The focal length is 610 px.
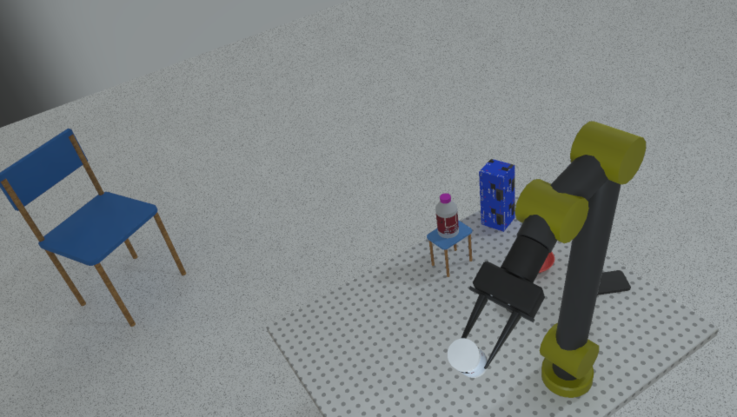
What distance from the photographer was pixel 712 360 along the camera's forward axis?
7.869 feet

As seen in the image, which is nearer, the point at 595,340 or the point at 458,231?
the point at 595,340

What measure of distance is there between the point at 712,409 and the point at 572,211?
167.6 centimetres

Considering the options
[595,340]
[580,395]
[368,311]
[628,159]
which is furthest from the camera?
[368,311]

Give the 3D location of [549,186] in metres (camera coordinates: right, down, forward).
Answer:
(0.326, -0.040, 1.088)

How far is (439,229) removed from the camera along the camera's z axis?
1.685 m

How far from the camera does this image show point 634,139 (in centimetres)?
103.2

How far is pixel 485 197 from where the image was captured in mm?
1808

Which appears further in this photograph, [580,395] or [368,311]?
[368,311]

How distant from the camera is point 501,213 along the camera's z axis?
1806 mm

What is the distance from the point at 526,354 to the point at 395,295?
0.399 meters

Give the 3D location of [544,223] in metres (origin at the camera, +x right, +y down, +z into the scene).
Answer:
(0.309, 0.027, 1.063)

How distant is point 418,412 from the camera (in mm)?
1411

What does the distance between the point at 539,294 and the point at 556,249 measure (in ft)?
2.530

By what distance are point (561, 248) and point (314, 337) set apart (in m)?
0.751

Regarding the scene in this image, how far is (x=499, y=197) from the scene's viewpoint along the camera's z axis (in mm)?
1773

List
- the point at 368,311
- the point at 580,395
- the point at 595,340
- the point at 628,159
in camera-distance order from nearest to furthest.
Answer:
1. the point at 628,159
2. the point at 580,395
3. the point at 595,340
4. the point at 368,311

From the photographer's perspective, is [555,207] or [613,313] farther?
[613,313]

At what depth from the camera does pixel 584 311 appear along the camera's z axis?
1252 mm

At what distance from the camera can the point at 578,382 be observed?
136.9cm

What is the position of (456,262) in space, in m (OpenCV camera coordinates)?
(0.258, 0.159, 1.773)

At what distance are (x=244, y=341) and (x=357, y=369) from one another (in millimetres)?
1435

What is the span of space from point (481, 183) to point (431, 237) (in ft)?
0.773
